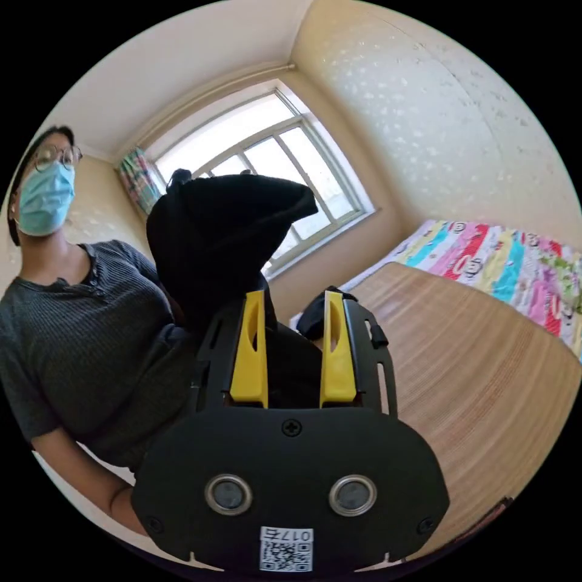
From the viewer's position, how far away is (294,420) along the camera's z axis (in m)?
0.05

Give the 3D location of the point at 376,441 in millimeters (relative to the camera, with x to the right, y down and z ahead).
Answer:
(27, 45, 39)

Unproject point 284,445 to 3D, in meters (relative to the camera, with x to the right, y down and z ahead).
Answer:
(-0.002, 0.044, 0.040)

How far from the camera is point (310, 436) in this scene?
42 millimetres

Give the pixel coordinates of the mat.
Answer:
(461, 376)

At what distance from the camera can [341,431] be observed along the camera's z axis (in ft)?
0.14

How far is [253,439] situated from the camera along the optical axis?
0.04 m

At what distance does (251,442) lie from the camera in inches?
1.59

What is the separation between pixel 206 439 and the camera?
39mm

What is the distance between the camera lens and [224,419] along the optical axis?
46 millimetres

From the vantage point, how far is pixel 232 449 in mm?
38
